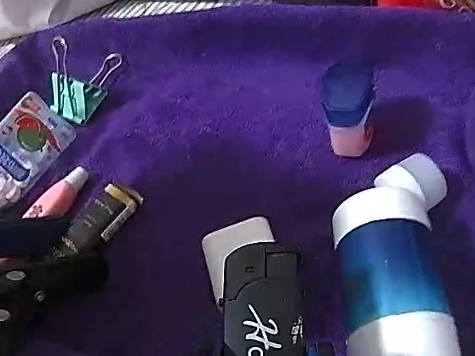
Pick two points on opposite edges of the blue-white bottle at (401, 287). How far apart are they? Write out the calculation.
Real size ≈ 3.1 cm
Endpoints: (344, 293), (441, 283)
Size in pixels = sqrt((441 - 344)^2 + (293 - 283)^2) = 98 px
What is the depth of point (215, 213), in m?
0.22
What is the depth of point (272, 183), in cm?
22.3
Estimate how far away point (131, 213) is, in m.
0.23
